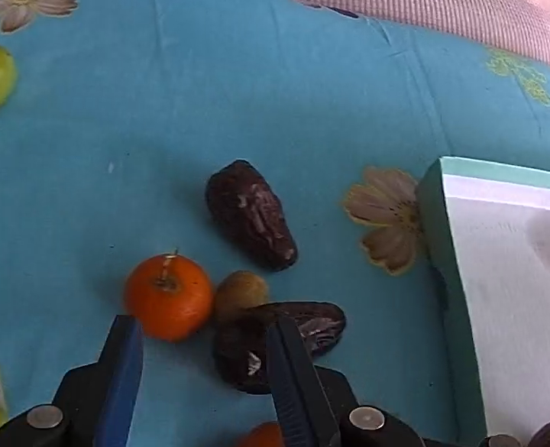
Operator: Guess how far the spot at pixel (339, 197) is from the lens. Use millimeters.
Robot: 256
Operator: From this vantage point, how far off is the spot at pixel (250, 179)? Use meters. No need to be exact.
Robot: 0.21
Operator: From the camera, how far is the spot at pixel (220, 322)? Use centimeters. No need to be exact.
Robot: 19
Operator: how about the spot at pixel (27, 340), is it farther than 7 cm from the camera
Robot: Yes
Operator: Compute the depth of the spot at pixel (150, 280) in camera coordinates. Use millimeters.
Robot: 176
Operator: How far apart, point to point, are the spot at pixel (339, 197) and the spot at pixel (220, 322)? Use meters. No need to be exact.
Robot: 0.11
